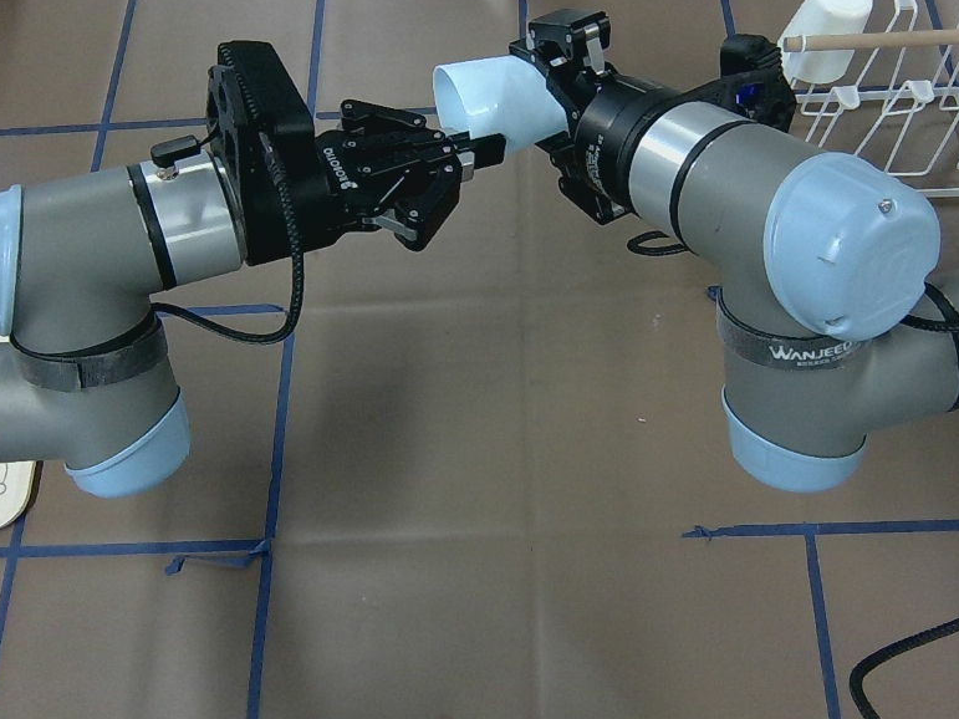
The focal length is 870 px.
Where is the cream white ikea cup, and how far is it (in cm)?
(837, 4), 81.7 cm
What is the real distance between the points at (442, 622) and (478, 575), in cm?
5.1
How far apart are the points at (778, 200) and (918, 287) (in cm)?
7.7
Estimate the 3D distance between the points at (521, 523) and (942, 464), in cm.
38.9
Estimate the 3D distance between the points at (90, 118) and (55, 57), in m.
0.117
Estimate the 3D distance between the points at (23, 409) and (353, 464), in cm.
35.8
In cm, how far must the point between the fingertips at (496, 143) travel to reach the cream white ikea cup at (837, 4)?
42.5
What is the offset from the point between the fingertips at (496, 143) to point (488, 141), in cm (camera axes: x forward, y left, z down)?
-1.5, 0.6, 0.1
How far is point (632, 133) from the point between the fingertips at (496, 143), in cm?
13.1
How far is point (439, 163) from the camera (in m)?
0.561
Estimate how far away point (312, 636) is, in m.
0.765
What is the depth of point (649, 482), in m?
0.801
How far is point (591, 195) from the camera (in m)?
0.595
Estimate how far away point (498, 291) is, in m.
0.892
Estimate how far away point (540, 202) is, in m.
0.932
